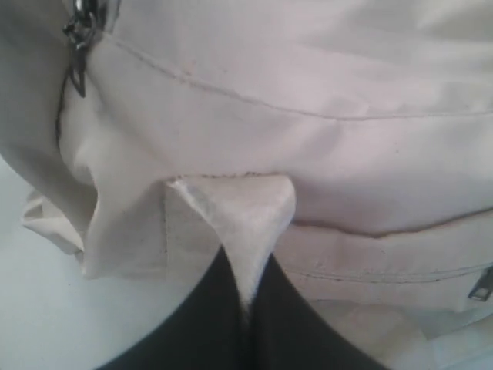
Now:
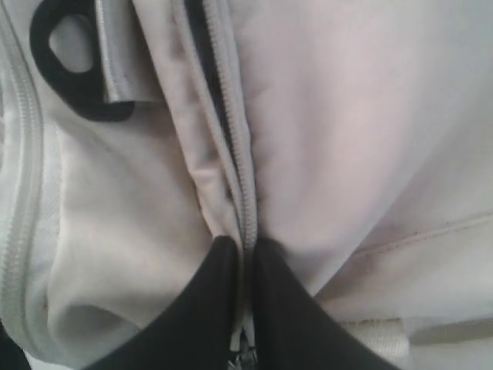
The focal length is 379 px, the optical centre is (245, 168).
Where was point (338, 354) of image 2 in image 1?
on the gripper
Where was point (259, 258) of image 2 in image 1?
on the gripper
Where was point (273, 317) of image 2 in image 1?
on the gripper
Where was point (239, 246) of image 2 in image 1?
moved
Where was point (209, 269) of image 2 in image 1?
on the gripper
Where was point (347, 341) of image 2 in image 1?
on the gripper
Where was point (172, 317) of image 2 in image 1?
on the gripper
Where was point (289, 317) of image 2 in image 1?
on the gripper
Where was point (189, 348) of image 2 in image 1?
on the gripper
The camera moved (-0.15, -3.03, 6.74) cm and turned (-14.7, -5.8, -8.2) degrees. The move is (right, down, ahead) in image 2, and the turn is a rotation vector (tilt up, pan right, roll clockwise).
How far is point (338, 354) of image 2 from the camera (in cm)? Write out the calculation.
Match in image 1: it moves with the camera, so can't triangulate
Depth ≈ 6.3 cm
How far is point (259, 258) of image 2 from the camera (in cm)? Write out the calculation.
Match in image 1: it moves with the camera, so can't triangulate
Depth ≈ 10.2 cm
